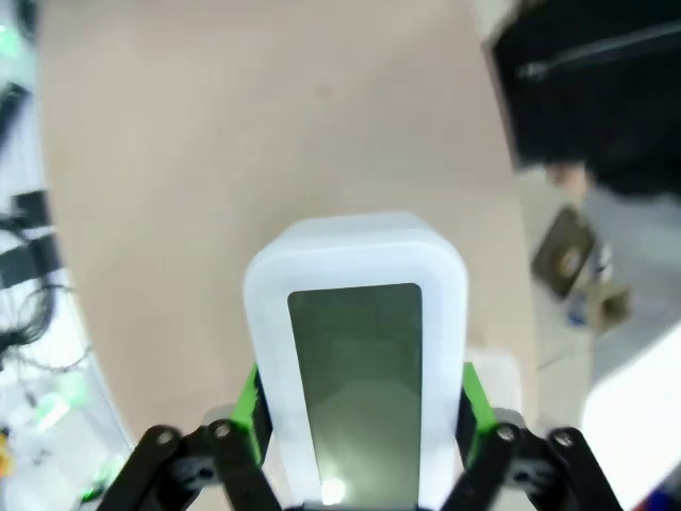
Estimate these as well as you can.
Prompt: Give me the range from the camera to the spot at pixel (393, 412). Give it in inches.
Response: approximately 4.5 in

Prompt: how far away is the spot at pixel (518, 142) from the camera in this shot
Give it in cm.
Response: approximately 53.2 cm

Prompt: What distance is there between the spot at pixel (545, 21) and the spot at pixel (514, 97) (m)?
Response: approximately 0.133 m

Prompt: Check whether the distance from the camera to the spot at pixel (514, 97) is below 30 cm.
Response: no

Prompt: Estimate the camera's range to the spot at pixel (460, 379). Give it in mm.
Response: approximately 110 mm

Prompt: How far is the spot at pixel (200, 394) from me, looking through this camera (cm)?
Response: approximately 40.1 cm

